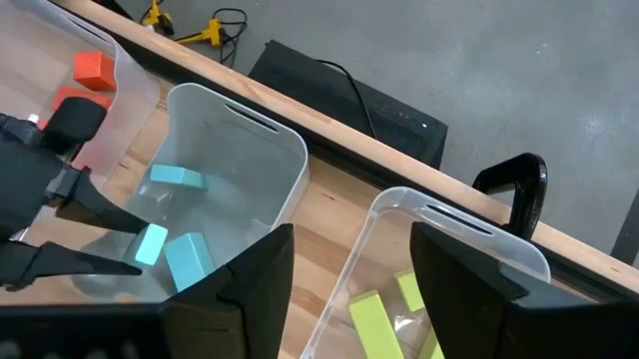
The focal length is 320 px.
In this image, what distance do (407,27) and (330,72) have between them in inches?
29.57

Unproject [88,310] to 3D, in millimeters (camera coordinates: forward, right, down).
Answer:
(35, -26, 14)

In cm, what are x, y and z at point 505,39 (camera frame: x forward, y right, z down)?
(127.3, 71.6, -56.3)

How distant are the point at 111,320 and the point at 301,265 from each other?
11.88 inches

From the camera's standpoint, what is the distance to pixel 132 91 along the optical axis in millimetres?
334

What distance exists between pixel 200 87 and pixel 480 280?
275 millimetres

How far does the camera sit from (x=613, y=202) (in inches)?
44.66

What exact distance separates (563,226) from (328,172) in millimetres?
1161

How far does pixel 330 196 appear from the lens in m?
0.34

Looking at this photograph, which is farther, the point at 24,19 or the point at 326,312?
the point at 24,19

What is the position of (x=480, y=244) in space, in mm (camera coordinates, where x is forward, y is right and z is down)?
(313, 151, 62)

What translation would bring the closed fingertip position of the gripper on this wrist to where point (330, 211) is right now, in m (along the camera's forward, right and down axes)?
(0.226, -0.005, 0.014)

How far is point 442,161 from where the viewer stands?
120.3 centimetres

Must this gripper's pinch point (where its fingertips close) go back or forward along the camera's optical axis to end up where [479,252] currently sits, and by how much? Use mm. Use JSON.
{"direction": "back", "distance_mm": 29}

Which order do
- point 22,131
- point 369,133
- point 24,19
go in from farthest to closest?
point 369,133 > point 24,19 > point 22,131

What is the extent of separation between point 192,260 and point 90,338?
11.42 inches

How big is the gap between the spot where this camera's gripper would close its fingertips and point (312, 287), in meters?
0.23

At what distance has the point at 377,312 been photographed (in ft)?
0.93

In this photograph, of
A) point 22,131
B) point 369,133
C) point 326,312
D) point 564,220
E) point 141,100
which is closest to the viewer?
point 22,131

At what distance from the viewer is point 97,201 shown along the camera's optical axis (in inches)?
10.02

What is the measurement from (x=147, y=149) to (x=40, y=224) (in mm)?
145

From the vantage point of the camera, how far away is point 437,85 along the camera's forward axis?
1.26 m

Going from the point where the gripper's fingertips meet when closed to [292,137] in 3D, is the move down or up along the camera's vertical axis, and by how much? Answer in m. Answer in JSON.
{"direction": "up", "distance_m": 0.057}

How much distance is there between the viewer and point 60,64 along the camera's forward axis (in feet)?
1.28

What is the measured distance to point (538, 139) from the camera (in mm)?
1194

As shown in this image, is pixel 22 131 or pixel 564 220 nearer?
pixel 22 131
